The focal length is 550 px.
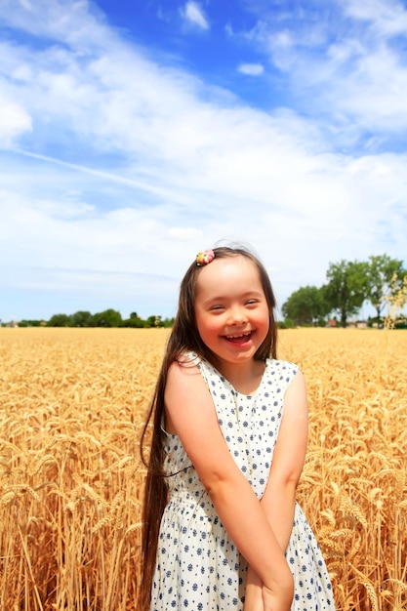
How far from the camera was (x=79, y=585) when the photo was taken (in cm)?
274

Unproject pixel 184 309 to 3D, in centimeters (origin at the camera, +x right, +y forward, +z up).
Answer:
(-7, 210, -2)

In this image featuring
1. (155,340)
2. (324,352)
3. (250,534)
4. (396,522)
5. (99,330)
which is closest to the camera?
(250,534)

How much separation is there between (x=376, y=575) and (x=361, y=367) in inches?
315

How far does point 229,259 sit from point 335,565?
1.75 meters

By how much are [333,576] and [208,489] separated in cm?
128

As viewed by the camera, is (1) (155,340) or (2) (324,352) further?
(1) (155,340)

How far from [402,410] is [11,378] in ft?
18.1

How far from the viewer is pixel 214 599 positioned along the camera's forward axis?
6.23 feet

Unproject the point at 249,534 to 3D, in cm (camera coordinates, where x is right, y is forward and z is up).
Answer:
(14, 173, -72)

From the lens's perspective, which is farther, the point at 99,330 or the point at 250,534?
the point at 99,330

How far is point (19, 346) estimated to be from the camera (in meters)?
22.0

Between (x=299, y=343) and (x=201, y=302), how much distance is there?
66.7ft

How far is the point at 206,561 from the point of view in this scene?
6.19 ft

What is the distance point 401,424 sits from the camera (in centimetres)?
515

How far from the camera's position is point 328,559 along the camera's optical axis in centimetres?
314

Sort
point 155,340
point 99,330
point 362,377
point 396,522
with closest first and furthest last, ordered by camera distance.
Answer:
point 396,522, point 362,377, point 155,340, point 99,330

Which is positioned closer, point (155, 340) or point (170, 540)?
point (170, 540)

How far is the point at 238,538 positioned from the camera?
5.73 ft

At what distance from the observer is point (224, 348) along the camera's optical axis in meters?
2.00

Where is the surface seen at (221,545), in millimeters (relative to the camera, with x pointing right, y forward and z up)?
(60, 1897, -821)

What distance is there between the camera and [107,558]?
123 inches

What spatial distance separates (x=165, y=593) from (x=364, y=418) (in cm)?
352
